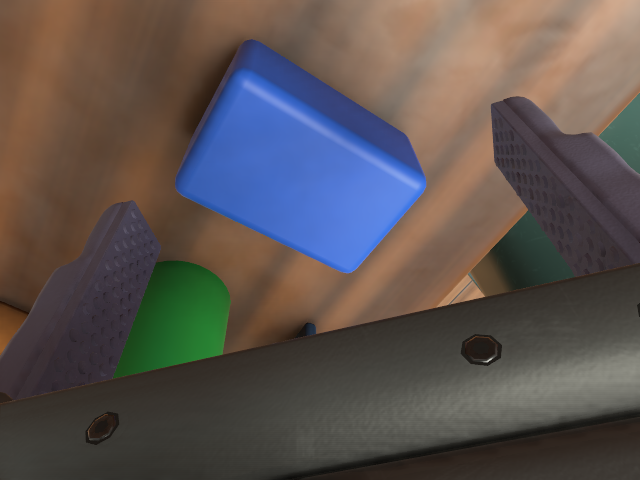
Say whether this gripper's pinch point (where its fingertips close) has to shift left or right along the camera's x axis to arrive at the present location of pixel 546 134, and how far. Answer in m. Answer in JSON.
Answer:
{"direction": "right", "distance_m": 0.057}

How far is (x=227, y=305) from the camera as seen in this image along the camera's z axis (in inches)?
11.23

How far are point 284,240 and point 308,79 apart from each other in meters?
0.07

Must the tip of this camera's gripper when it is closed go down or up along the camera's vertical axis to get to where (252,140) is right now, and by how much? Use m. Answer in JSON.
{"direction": "up", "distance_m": 0.019}

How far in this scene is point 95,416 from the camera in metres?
0.07

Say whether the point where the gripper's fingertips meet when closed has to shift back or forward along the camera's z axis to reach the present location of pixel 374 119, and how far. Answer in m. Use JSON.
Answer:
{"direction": "forward", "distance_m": 0.066}

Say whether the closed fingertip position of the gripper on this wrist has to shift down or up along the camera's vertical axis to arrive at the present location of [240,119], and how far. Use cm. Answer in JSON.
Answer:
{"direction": "up", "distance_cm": 2.5}

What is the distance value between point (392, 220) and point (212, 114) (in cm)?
8.4

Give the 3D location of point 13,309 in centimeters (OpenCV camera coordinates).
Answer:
(-18.1, 4.1, 28.8)

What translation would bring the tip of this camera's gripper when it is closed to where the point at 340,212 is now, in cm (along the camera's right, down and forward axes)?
(1.1, 0.7, 5.1)

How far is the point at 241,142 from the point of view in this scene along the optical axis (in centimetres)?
18.2

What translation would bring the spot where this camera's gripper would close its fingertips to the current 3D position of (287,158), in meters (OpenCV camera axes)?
(-0.010, -0.013, 0.035)

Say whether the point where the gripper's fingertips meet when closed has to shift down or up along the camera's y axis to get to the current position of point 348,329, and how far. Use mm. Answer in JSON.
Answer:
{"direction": "down", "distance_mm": 31}

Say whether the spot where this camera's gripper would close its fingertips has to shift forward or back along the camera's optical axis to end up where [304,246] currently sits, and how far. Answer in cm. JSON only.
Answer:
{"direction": "forward", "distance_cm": 6.0}

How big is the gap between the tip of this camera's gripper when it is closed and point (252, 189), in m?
0.05

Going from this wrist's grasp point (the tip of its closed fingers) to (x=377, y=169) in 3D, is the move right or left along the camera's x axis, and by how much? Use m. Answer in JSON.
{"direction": "right", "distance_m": 0.025}

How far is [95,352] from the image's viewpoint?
11.6 centimetres

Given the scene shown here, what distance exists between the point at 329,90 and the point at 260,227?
2.61 inches

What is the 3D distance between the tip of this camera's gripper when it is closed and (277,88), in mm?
45

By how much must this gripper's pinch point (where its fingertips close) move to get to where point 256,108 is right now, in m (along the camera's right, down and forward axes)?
(-0.020, -0.029, 0.023)
